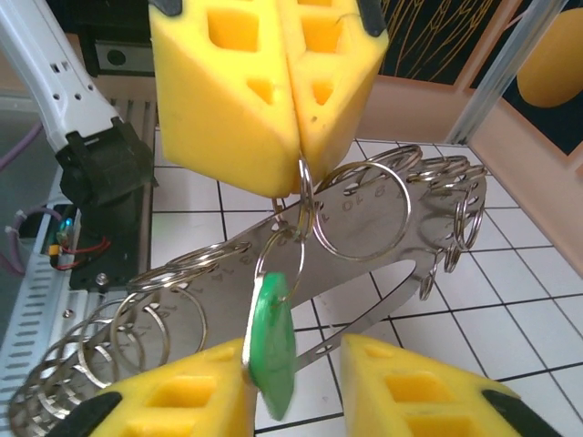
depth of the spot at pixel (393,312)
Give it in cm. 48.1 centimeters
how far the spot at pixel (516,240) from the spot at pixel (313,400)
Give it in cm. 49.6 centimeters
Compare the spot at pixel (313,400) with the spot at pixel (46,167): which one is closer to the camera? The spot at pixel (313,400)
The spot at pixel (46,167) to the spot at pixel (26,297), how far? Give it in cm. 21.9 centimeters
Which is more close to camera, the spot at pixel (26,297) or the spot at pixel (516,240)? The spot at pixel (26,297)
